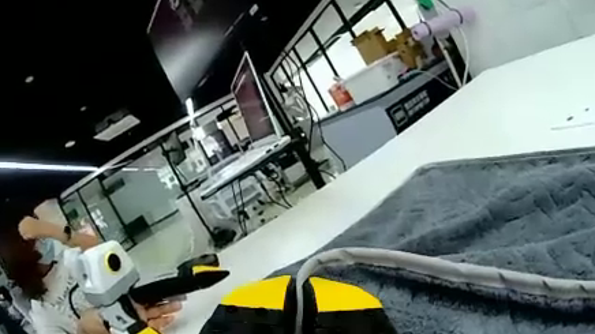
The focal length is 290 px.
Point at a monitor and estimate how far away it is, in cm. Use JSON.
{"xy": [253, 107], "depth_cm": 85.9}
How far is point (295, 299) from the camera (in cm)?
9.7
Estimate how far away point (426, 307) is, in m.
0.16
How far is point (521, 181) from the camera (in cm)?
21.1
